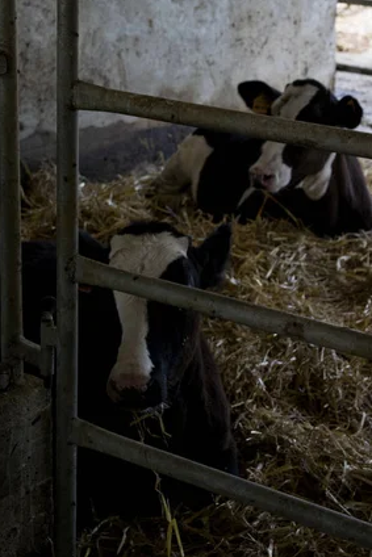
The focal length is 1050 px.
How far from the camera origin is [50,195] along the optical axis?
5748mm

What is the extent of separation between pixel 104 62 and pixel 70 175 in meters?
4.11

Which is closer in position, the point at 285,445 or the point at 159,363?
the point at 159,363

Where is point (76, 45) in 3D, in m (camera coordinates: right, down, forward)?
(-0.23, -0.48, 2.16)

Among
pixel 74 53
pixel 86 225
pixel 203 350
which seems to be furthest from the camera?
pixel 86 225

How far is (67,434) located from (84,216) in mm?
3202

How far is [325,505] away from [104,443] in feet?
3.84

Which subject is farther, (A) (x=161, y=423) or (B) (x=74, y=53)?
(A) (x=161, y=423)

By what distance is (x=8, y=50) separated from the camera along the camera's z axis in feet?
7.20

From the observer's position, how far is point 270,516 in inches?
125

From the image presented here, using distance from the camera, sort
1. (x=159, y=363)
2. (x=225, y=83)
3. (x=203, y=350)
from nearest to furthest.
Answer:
(x=159, y=363), (x=203, y=350), (x=225, y=83)

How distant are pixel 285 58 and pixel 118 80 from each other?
1.67 meters

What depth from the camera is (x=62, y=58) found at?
85.3 inches

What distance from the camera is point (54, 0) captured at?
19.2 ft

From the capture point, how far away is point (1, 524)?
7.96 feet

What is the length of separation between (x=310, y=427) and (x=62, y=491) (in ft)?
4.54

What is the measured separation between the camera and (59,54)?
217cm

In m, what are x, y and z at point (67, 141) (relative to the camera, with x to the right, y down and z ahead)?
(-0.25, -0.29, 2.21)

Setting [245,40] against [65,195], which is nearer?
[65,195]

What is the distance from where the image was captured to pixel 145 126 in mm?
6590

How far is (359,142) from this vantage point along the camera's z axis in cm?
192

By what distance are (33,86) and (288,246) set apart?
5.61 feet

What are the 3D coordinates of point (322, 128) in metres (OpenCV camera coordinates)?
(0.26, -0.28, 1.97)
